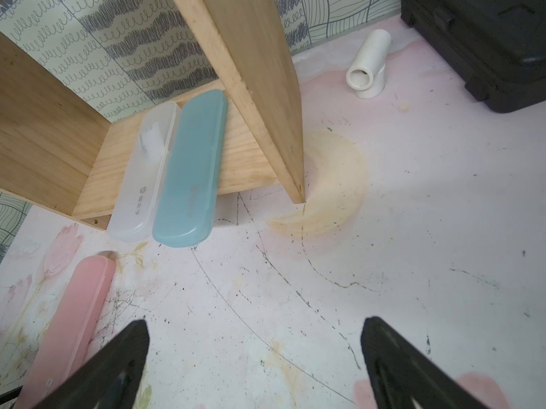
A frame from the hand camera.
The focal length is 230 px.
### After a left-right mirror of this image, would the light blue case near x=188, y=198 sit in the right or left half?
right

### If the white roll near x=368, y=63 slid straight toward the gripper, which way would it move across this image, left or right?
left

